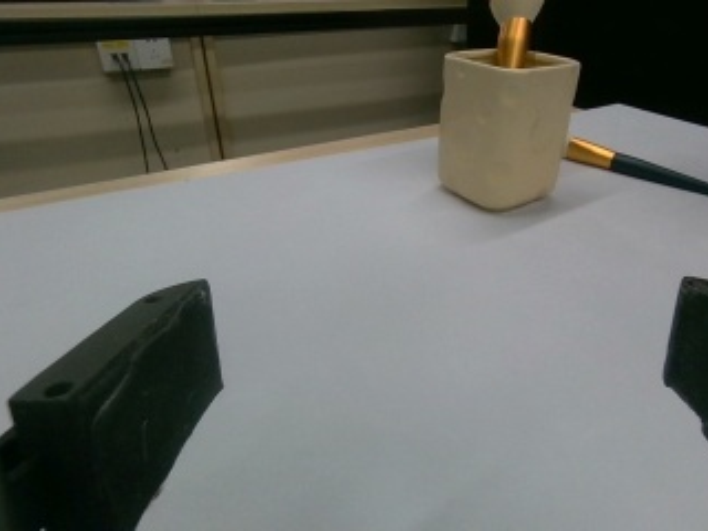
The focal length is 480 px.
Report the depth value at the point at 164,348.
Answer:
3.1 in.
How far is the point at 164,348 away from the point at 653,140?
Answer:
23.6 in.
Tell me the distance from the viewpoint to the point at 235,481.
Answer:
7.4 in.
The point at 689,164 is further than the point at 452,496 by how much?
Answer:
10.9 in.
Next, the distance between the point at 235,481 and the point at 452,496.
Answer:
3.3 in.
Distance of the point at 560,21 relative to the point at 689,164?
Answer:
37.9 in.
Estimate the camera's range to the point at 673,153.
Answer:
19.0 in.
